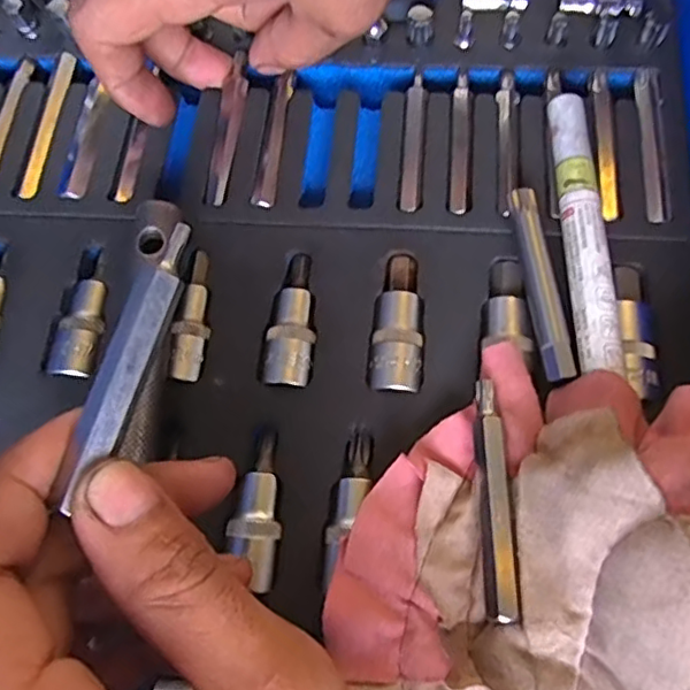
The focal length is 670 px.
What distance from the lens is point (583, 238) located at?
0.233m

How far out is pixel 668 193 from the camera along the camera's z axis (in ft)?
0.826

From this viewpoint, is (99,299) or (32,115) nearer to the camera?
(99,299)

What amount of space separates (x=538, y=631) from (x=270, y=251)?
0.534ft

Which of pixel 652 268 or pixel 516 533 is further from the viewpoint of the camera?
pixel 652 268

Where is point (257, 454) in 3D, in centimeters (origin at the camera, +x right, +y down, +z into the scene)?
(-3.0, 3.8, 24.0)

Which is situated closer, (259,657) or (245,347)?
(259,657)

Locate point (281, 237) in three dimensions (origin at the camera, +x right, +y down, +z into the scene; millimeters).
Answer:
(-25, -43, 264)

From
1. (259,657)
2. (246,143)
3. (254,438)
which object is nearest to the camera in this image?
(259,657)

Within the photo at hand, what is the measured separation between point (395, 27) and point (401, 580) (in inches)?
8.97

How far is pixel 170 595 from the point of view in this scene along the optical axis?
154 mm

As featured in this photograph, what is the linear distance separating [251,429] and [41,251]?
114 millimetres

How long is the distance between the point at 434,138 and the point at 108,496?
0.186 meters

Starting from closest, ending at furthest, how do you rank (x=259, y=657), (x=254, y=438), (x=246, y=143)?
(x=259, y=657) < (x=254, y=438) < (x=246, y=143)

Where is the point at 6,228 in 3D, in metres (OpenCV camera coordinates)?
(-0.134, -0.047, 0.279)

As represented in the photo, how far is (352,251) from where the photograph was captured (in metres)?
0.259

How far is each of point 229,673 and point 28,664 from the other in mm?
39

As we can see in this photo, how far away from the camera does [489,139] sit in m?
0.268

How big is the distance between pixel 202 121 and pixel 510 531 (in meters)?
0.207

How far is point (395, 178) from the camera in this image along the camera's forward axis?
0.869 feet

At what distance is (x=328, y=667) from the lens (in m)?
0.157

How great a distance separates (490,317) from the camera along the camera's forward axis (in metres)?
0.244

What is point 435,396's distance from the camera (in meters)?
0.236
